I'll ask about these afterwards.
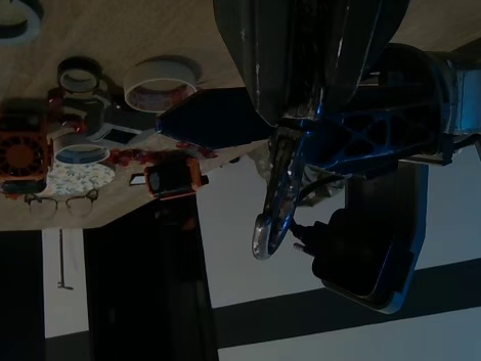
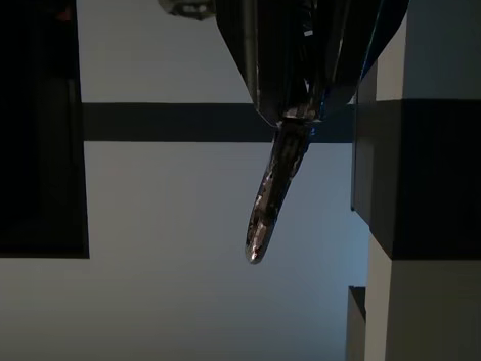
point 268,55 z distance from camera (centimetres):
8
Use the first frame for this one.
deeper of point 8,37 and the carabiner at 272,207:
point 8,37
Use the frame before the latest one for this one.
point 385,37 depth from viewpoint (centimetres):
7
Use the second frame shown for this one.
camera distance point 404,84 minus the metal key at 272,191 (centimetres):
42
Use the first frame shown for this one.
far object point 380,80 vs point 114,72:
point 114,72
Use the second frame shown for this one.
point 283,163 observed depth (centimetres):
9
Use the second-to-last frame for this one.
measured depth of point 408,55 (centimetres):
18
